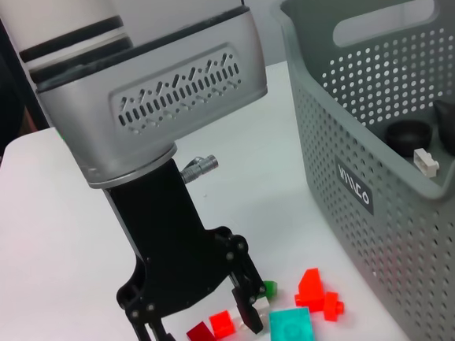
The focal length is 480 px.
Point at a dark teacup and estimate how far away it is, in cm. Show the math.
Position in the image: (405, 134)
Endpoints: (385, 138), (430, 138)
Apparent span = 430 - 385 = 45 px
Physical span ≈ 4.6 cm
Distance from the camera = focal length · physical span / apparent span = 480 · 4.6 / 45 = 49.1 cm
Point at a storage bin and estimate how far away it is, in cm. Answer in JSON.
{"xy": [354, 191], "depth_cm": 33.9}
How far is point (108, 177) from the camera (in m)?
0.250
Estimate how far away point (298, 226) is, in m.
0.462
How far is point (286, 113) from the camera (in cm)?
65.2
